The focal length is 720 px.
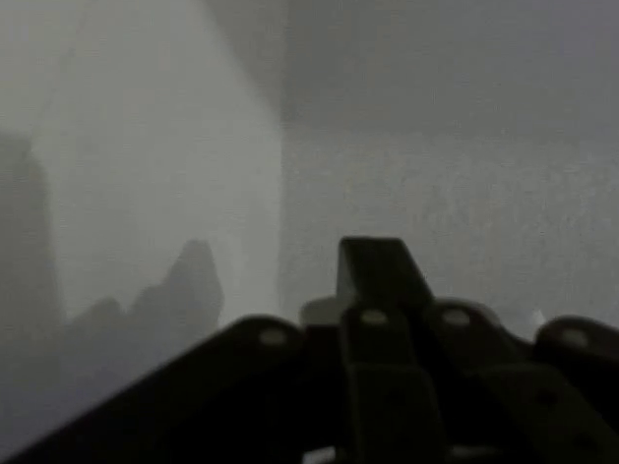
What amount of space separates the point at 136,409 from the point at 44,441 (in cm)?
1.3

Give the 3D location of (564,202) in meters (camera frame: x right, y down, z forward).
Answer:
(0.093, -0.011, 0.278)

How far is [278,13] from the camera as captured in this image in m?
0.424

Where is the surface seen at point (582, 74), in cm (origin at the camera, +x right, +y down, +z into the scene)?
(11.4, -6.7, 31.6)

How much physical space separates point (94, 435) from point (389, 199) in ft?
0.749

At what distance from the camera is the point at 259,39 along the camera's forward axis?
37.3 cm

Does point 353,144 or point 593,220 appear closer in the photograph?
point 593,220

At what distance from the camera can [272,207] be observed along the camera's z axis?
13.21 inches

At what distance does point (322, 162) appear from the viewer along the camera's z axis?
1.119 ft

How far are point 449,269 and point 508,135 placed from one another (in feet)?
0.231

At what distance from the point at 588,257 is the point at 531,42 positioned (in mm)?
126

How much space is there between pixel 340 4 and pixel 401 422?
364 mm

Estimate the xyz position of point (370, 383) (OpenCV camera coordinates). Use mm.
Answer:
(8, 21, 102)

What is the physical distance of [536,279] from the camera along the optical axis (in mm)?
261

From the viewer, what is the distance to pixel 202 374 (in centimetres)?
10.9

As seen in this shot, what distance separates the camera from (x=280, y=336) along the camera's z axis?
120mm

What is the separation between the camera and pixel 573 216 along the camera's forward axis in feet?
0.892

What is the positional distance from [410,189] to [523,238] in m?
0.055

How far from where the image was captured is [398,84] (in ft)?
1.169
